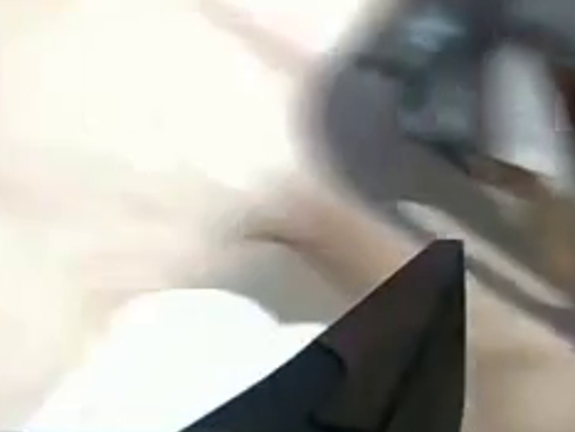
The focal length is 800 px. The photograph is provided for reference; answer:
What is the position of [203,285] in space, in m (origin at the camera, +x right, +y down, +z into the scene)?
(-0.030, 0.026, 0.325)

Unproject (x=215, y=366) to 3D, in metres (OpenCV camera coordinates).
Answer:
(-0.019, 0.043, 0.248)

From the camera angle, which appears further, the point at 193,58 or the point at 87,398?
the point at 193,58

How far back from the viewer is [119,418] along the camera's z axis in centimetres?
26.7

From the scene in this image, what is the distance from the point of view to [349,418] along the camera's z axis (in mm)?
64

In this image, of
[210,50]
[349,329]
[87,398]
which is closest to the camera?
[349,329]

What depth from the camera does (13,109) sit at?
0.322 m

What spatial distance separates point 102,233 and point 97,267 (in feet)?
0.046

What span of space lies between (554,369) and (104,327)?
0.175 metres

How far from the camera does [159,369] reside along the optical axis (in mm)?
254

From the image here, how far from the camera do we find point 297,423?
6.5 centimetres

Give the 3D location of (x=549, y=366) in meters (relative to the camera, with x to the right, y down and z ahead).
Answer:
(0.102, 0.060, 0.306)

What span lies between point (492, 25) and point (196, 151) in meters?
0.119

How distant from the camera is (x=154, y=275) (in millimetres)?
328

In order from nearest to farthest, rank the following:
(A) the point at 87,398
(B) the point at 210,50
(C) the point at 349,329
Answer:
(C) the point at 349,329, (A) the point at 87,398, (B) the point at 210,50

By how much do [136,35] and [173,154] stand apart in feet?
0.147

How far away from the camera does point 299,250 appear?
314 mm

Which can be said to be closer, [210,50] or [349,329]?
[349,329]

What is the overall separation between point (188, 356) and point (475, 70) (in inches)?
5.32

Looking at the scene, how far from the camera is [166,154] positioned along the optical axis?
12.37 inches

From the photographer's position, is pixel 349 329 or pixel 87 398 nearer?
pixel 349 329

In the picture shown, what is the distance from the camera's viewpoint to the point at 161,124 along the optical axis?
31.2 cm

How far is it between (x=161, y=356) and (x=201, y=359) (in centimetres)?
1.2
